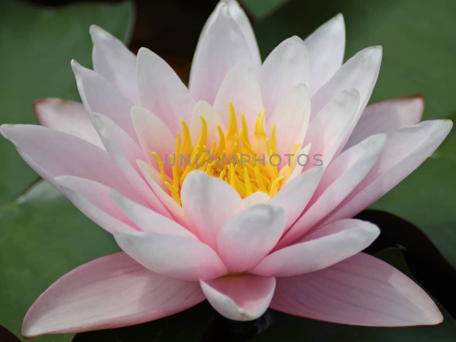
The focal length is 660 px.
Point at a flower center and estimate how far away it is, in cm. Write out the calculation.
Position in the image: (230, 158)
Opposite edges: (153, 156), (293, 157)
Span in pixels = √((293 - 153)² + (157 - 156)²) = 140 px
Physical span ≈ 3.9 cm
Depth = focal length × physical span / span in pixels = 660 × 3.9 / 140 = 18.4 cm
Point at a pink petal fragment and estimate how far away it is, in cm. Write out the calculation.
Position in the image: (107, 298)
Opposite edges: (28, 311), (197, 284)
Span in pixels = √((197 - 28)² + (311 - 284)²) = 171 px
Physical span ≈ 4.3 cm
Depth = focal length × physical span / span in pixels = 660 × 4.3 / 171 = 16.6 cm
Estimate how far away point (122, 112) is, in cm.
18.0
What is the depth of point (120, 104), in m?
0.179
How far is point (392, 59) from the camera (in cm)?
24.4
